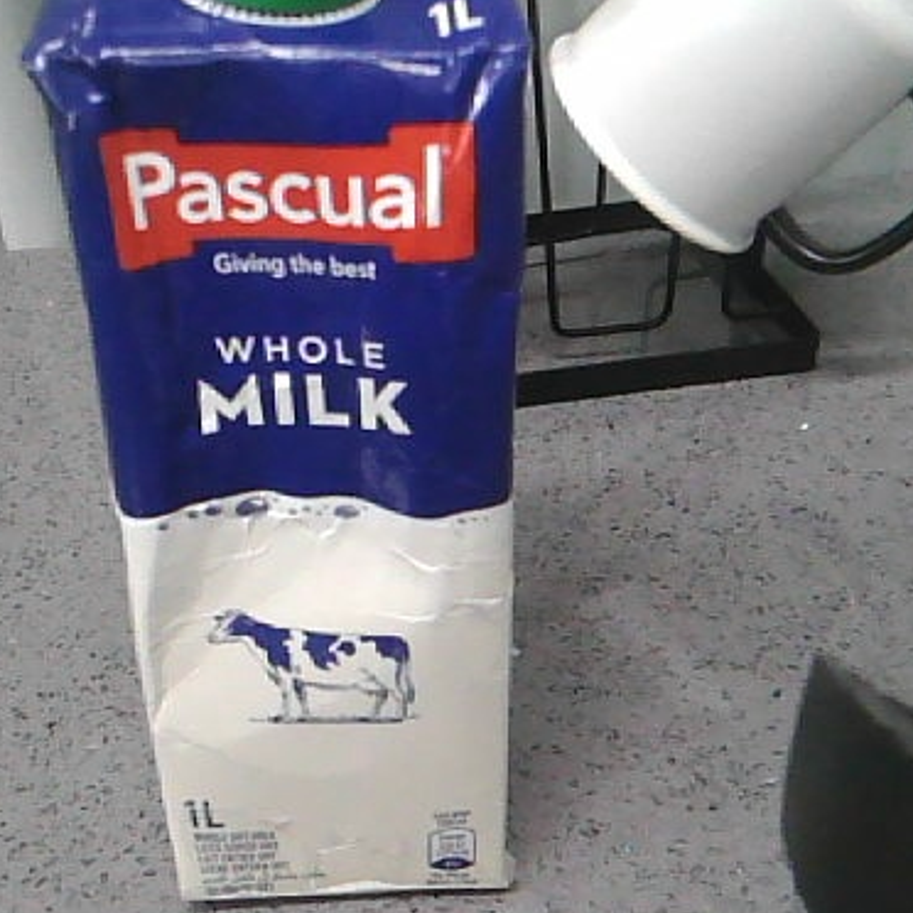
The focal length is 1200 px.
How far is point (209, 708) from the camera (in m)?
0.24
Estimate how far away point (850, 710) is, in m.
0.10
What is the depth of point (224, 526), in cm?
21.2
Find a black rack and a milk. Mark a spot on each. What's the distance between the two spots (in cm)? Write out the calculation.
Black rack: pixel (771, 337), depth ≈ 44.7 cm
Milk: pixel (295, 190), depth ≈ 17.8 cm
Difference across the image ≈ 15.8 cm
Depth difference = 44.7 - 17.8 = 26.9 cm
Straight-line distance = √(difference across the image² + depth difference²) = √(15.8² + 26.9²) = 31.2 cm
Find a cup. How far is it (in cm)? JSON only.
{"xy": [722, 79], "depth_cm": 34.7}
